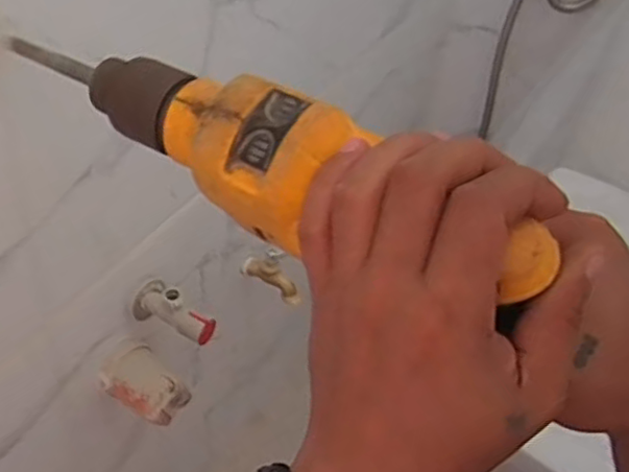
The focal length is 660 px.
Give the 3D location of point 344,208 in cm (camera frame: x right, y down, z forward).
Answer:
(1.0, -1.0, 24.4)

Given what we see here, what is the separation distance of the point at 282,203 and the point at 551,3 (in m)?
0.849

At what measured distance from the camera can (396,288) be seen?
0.229 m

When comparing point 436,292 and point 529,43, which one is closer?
point 436,292

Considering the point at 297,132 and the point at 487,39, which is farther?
the point at 487,39

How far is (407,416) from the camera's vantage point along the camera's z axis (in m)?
0.233

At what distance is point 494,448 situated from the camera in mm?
233

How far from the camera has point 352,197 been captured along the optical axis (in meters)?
0.242

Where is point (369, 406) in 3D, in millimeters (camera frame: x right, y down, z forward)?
(20, 62, 240)

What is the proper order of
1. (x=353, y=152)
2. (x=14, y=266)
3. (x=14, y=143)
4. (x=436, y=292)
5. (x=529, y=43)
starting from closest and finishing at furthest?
(x=436, y=292) < (x=353, y=152) < (x=14, y=143) < (x=14, y=266) < (x=529, y=43)

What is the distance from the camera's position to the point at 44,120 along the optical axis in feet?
1.460

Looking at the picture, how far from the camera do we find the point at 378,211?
9.34 inches

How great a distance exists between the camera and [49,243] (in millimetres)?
501

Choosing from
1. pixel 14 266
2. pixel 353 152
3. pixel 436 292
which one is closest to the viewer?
pixel 436 292

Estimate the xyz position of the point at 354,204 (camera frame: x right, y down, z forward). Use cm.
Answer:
(1.3, -1.1, 24.1)

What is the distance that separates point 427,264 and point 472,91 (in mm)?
932

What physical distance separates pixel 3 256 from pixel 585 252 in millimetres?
382

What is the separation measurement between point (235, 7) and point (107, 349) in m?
0.347

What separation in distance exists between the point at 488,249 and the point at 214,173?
120 mm

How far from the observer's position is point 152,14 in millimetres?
495

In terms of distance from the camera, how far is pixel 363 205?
0.239 m

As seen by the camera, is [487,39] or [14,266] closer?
[14,266]
